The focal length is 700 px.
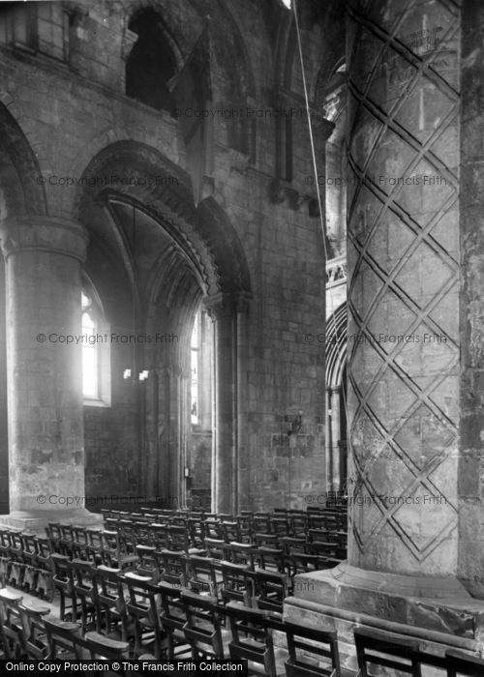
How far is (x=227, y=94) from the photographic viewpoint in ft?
54.8

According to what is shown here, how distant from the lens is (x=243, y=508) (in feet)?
52.9

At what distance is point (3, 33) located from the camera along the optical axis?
1255cm

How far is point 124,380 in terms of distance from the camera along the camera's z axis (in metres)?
23.5

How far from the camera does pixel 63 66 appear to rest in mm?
13297

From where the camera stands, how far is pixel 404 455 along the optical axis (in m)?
4.71

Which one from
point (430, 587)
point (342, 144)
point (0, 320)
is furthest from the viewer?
point (342, 144)

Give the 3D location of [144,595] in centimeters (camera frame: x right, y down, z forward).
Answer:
(-74, 196, 531)

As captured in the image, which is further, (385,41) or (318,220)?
(318,220)

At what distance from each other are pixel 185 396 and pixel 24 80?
13881mm

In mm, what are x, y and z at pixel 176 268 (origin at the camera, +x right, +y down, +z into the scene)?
(-2225, -2389, 23688)

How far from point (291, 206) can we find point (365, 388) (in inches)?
537

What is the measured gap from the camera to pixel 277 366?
56.6ft

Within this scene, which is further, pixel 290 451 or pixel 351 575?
pixel 290 451

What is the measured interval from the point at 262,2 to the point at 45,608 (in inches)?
643

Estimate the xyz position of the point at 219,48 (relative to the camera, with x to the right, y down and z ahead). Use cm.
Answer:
(-54, -689, 1653)

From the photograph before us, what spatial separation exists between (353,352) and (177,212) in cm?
1192

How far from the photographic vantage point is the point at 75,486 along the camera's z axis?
41.3 ft

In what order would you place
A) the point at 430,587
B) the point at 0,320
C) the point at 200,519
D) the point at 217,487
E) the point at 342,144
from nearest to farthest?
the point at 430,587
the point at 200,519
the point at 217,487
the point at 0,320
the point at 342,144

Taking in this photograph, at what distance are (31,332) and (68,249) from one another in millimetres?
1716

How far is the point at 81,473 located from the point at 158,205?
6821mm

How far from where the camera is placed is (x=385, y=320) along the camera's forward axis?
4902 mm
